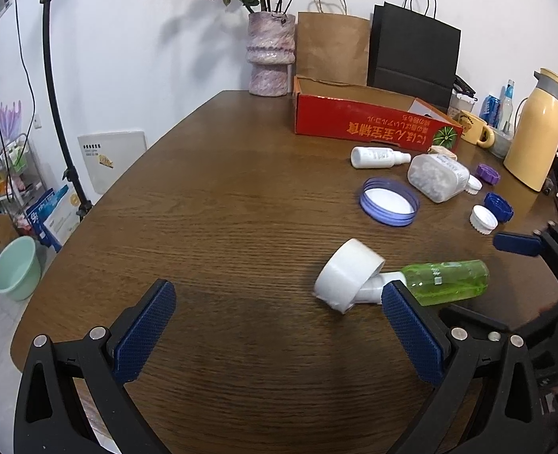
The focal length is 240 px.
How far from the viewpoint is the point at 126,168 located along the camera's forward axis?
2.931ft

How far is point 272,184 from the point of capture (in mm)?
267

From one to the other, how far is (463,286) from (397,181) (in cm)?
18.7

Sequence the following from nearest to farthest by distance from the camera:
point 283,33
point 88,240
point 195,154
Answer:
point 88,240, point 195,154, point 283,33

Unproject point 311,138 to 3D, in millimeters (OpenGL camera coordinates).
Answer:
(53, 142, -374)

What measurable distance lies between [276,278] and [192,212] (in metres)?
0.11

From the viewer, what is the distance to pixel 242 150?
1.070 ft

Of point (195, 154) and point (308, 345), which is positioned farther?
point (195, 154)

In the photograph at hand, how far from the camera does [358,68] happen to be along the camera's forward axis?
1.760 feet

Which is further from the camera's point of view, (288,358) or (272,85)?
(272,85)

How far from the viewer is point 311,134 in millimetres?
380

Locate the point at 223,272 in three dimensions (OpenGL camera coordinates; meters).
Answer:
(-0.041, -0.034, -0.177)

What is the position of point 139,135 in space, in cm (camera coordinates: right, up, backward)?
(-54.1, 34.7, -78.8)

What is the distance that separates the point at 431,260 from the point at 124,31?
1.02 m

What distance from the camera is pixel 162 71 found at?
62.7 centimetres

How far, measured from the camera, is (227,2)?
37.9cm

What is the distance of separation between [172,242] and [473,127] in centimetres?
75.4

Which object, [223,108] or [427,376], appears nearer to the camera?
[427,376]

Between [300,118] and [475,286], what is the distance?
1.089 feet

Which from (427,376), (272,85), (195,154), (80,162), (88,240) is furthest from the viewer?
(80,162)

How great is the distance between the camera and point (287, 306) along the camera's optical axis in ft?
0.52

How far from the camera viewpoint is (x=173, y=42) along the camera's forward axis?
560mm

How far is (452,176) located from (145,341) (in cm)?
32.1
